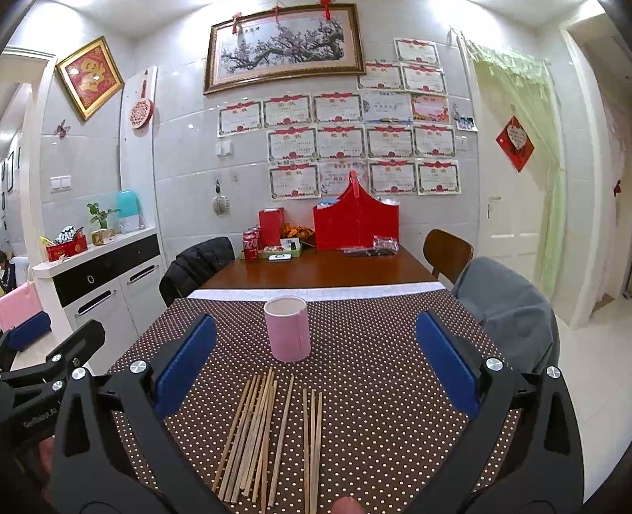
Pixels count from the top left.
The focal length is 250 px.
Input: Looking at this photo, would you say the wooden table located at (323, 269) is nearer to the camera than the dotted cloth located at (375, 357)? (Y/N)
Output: N.
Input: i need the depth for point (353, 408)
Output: About 32.9 cm.
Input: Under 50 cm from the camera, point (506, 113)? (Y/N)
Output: N.
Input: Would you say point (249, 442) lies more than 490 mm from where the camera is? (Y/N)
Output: N.
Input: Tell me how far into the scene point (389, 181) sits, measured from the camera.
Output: About 126.3 cm.
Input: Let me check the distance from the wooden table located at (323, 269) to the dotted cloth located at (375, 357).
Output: About 52.8 cm.
